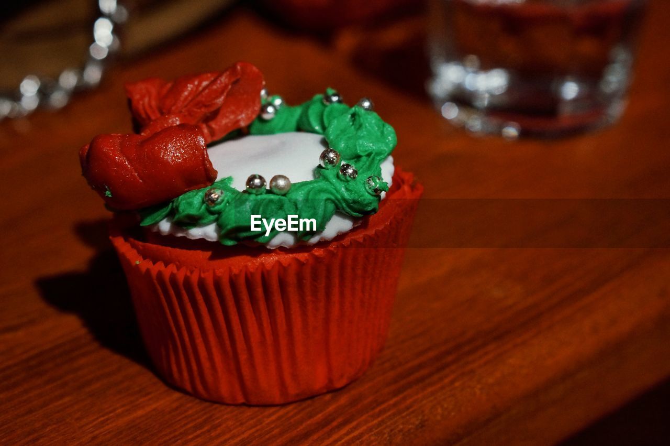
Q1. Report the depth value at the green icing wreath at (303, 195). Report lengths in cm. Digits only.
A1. 25.3

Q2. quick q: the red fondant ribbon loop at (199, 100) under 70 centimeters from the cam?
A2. Yes

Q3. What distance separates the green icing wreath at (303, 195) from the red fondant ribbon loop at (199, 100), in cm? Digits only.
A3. 3.9

